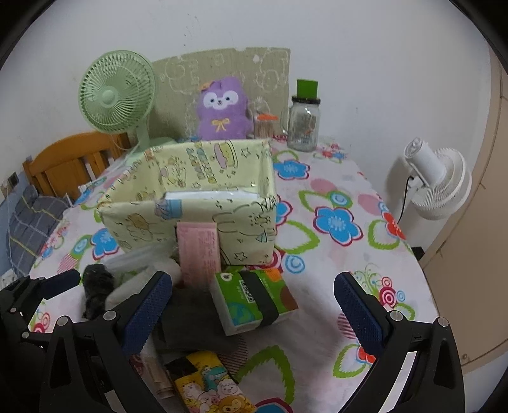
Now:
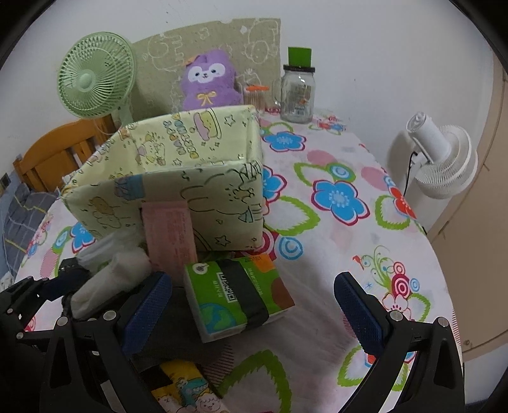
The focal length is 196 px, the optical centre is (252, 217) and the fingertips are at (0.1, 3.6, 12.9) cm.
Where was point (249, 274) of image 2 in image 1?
[263, 282]
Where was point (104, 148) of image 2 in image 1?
[133, 168]
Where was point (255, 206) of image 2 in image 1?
[269, 230]
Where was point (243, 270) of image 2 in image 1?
[259, 279]
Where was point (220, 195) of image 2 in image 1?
[244, 221]
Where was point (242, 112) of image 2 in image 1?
[257, 146]
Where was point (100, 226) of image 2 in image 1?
[131, 239]
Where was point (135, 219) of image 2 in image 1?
[168, 235]
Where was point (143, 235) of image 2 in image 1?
[174, 248]
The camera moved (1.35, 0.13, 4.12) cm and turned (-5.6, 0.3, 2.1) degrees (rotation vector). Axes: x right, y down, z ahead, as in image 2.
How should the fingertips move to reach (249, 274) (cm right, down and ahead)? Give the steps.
In image 1: (263, 282)
Lens distortion: small
With the camera's turn undone = (263, 282) rotated by (5.6, -0.3, -2.1) degrees = (264, 261)
Parallax in x = 264 - 249 = 15 px
Pixels from centre = 264 - 252 = 12 px
Depth = (focal length * move right - pixels from centre * move ahead) / parallax = (196 * 1.35 - 12 * 4.12) / 15 = (264.6 - 49.44) / 15 = 215.16 / 15 = 14.3 cm
Right of the camera = (x - centre x) * depth / focal length = (249 - 252) * 14.3 / 196 = -0.2 cm
Down from the camera = (y - centre y) * depth / focal length = (274 - 217) * 14.3 / 196 = 4.2 cm
Offset = (right, down, depth) - fingertips = (-0.2, 4.2, 14.3) - (0.1, 3.6, 12.9) = (-0.3, 0.6, 1.4) cm
Between the fingers? maybe
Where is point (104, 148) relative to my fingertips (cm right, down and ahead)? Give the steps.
In image 1: (133, 168)
Lens distortion: too large to triangulate
Depth ≈ 18.2 cm
Right of the camera ≈ -18.6 cm
Down from the camera ≈ -8.6 cm
Offset = (right, down, depth) - fingertips = (-18.6, -8.6, 18.2) - (0.1, 3.6, 12.9) = (-18.7, -12.2, 5.3) cm
Between the fingers? no
